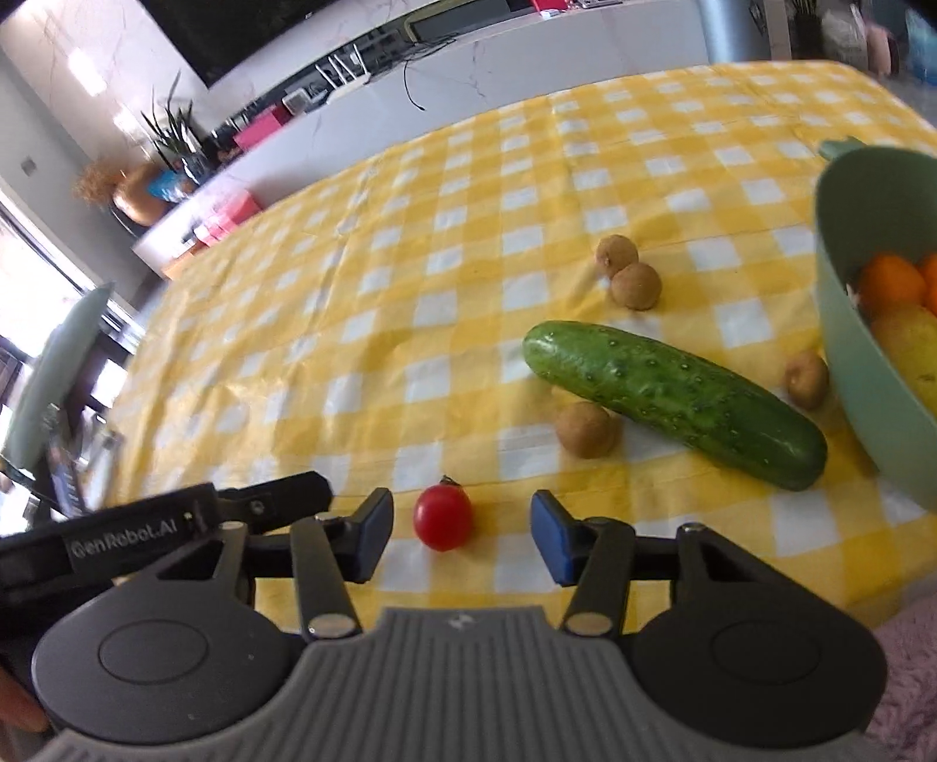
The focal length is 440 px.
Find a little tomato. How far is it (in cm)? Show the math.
Location: (443, 516)
Endpoints: (424, 490), (463, 545)
Apparent size = sqrt((463 - 424)^2 + (545 - 490)^2) = 67 px
Actual size ≈ 3.1 cm
Distance = focal length * actual size / apparent size = 440 * 3.1 / 67 = 20.4 cm
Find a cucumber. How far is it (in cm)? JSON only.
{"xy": [674, 404], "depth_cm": 16.2}
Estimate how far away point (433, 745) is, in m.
0.035
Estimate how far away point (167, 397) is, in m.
0.412
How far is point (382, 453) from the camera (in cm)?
24.8
